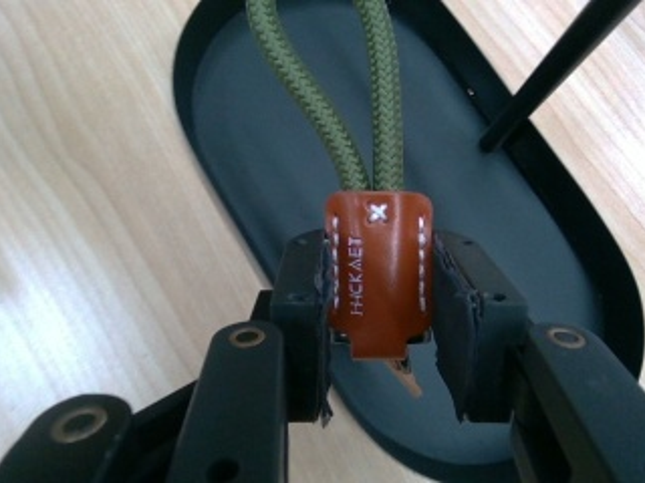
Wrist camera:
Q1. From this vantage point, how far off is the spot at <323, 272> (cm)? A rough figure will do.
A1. 9 cm

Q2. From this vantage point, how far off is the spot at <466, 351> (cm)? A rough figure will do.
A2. 8 cm

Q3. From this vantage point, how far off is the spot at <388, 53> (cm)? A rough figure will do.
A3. 10 cm

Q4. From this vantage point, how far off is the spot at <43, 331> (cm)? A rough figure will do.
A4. 24 cm

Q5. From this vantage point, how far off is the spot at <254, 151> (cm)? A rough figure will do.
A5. 25 cm

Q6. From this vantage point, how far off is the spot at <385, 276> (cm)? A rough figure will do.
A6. 9 cm

